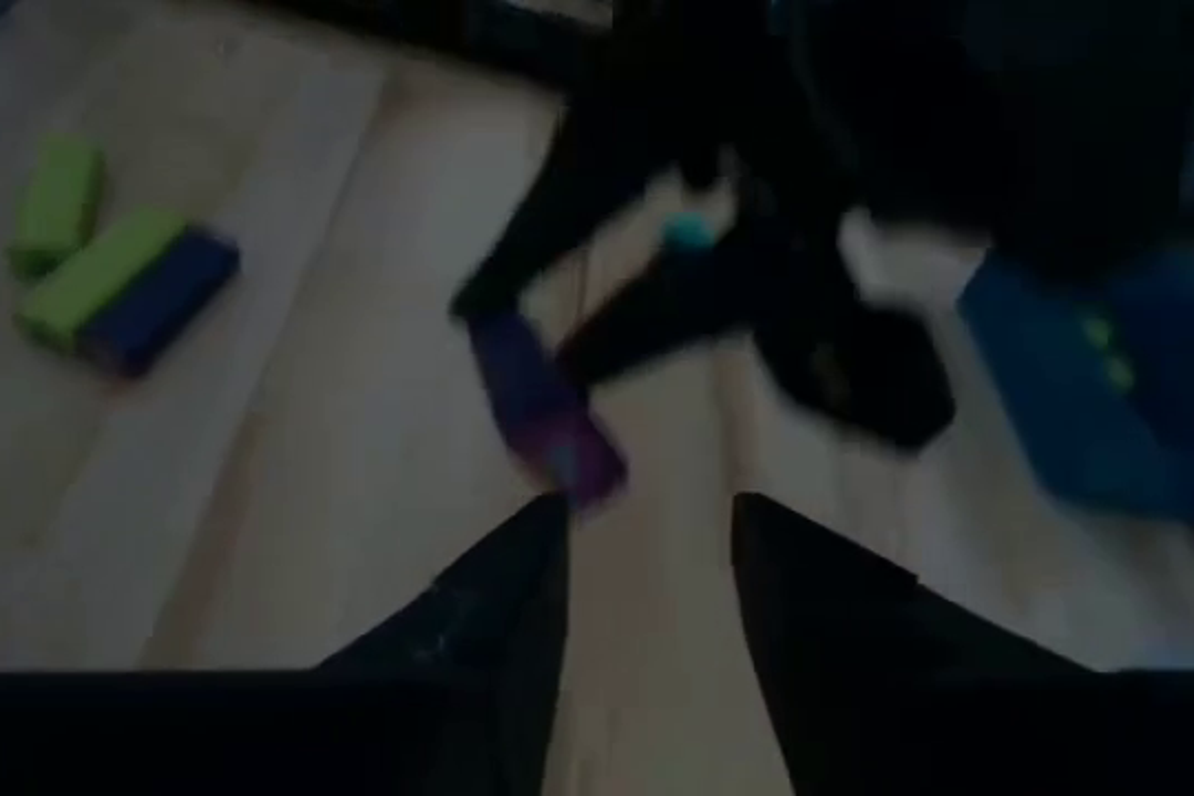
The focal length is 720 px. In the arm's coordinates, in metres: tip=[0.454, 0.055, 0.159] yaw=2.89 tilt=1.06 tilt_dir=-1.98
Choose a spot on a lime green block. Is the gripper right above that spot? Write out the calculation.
Lime green block: pixel (93, 277)
Where the gripper would land: (486, 765)
Offset right in the image ≈ -0.174 m
Offset up in the image ≈ 0.161 m
Image right, in the arm's axes = (cos(yaw), sin(yaw)) = (cos(2.89), sin(2.89)) = (-0.969, 0.249)
Image up, in the arm's axes = (-sin(yaw), cos(yaw)) = (-0.249, -0.969)
Move = offset right · image right + offset up · image up = -0.174 · (-0.969, 0.249) + 0.161 · (-0.249, -0.969) = (0.129, -0.199) m
Target = tip + move = (0.454, 0.055) + (0.129, -0.199) = (0.583, -0.144) m
Distance to move = √(0.129² + (-0.199)²) = 0.237 m
Lined up (within 0.02 m)? 0.237 ≥ 0.02, so no
